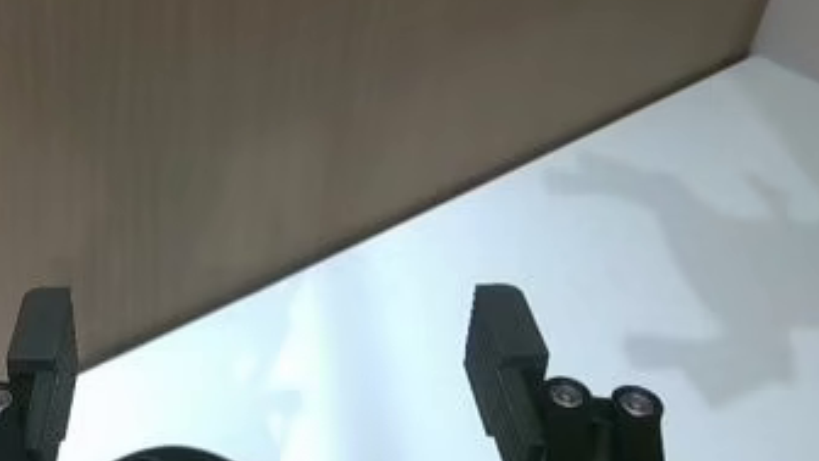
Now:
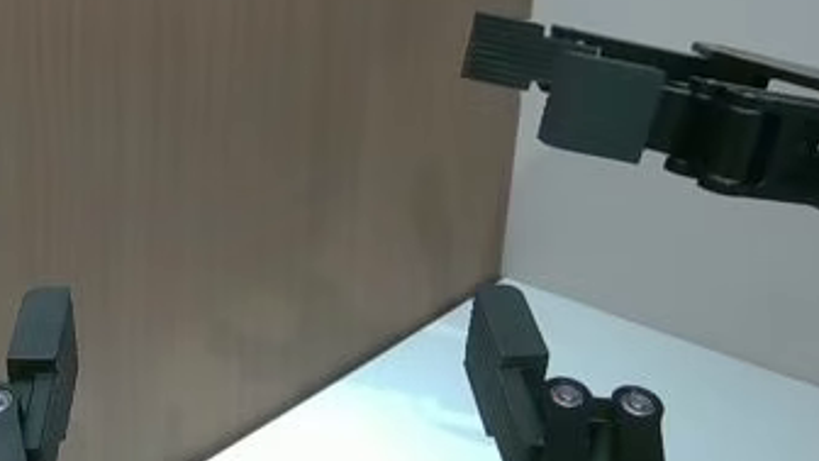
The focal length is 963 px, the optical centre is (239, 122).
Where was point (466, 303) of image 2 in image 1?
[703, 83]
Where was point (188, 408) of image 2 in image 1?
[407, 159]
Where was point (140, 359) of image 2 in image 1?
[369, 103]
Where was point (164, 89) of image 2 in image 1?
out of view
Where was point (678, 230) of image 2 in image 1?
out of view
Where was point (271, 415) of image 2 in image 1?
[486, 176]
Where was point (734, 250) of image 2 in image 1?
out of view
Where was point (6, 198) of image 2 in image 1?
out of view
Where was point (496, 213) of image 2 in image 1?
out of view
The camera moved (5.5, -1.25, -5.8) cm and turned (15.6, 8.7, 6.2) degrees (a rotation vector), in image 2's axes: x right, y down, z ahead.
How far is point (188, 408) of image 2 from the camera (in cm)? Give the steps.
Same point in image 1: (407, 159)
Lens distortion: small
Without the rotation = (407, 159) rotated by (-15.6, -8.7, -6.2) degrees = (280, 417)
Parallax in x = 280 - 188 = 92 px
Pixels from centre = 280 - 239 = 41 px
Depth = (focal length * move right - pixels from centre * move ahead) / parallax = (963 * 5.5 - 41 * (-5.8)) / 92 = (5296.5 - (-237.8)) / 92 = 5534.3 / 92 = 60.2 cm
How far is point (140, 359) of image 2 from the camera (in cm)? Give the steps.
Same point in image 1: (369, 103)
Lens distortion: small
Without the rotation = (369, 103) rotated by (-15.6, -8.7, -6.2) degrees = (235, 363)
Parallax in x = 235 - 140 = 95 px
Pixels from centre = 235 - 239 = -4 px
Depth = (focal length * move right - pixels from centre * move ahead) / parallax = (963 * 5.5 - (-4) * (-5.8)) / 95 = (5296.5 - 23.2) / 95 = 5273.3 / 95 = 55.5 cm
